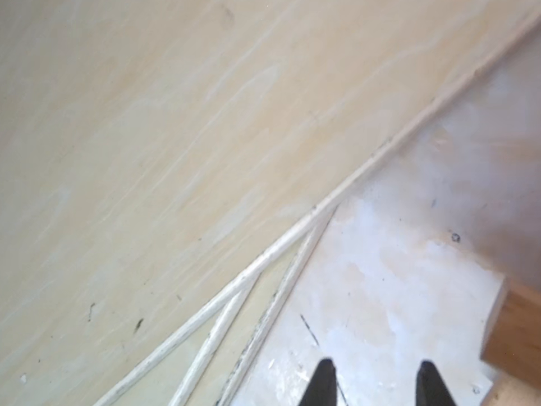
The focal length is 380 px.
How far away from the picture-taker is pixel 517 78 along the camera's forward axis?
0.389 feet

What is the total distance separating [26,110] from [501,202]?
0.948 ft

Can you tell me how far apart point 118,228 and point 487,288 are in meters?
0.187

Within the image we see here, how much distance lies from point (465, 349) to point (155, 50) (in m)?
0.202

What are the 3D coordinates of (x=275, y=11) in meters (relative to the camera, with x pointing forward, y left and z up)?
(0.175, -0.003, 0.084)

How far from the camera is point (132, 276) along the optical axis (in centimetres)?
22.1

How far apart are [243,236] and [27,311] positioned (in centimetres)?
15.8

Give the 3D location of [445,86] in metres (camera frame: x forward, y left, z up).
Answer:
(0.133, -0.068, 0.042)

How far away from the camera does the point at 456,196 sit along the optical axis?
0.432 feet

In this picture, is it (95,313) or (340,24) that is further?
(95,313)

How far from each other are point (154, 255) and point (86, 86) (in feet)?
0.350

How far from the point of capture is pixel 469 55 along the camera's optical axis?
0.128 meters

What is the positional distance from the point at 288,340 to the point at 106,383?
11.0cm

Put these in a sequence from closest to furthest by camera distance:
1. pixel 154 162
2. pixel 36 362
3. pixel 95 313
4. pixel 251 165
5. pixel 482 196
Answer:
pixel 482 196
pixel 251 165
pixel 154 162
pixel 95 313
pixel 36 362

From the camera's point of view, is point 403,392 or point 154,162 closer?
point 403,392

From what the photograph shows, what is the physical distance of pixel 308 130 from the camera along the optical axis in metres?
0.166

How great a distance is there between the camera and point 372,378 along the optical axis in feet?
0.496

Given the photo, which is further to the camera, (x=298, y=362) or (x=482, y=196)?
(x=298, y=362)

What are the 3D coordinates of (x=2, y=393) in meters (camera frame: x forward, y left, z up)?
(0.281, 0.152, -0.104)

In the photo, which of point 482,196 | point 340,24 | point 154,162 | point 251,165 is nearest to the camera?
point 482,196

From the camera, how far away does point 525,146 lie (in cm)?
11.8

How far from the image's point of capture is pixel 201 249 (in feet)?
0.649

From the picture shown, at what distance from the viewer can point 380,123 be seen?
14.8 cm
